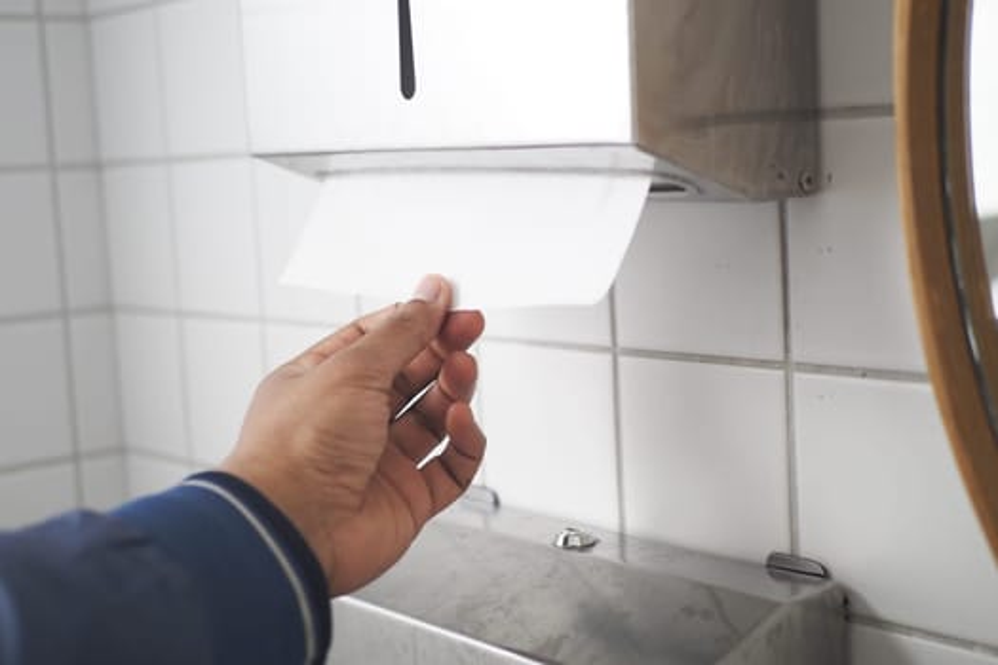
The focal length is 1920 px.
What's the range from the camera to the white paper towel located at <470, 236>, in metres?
1.18 metres
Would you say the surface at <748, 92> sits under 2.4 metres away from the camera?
yes
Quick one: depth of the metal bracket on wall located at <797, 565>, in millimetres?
1264 millimetres
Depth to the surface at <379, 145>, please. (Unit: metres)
1.18 metres
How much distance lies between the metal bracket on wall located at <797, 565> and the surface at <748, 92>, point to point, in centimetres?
32 centimetres
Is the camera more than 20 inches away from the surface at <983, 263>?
yes
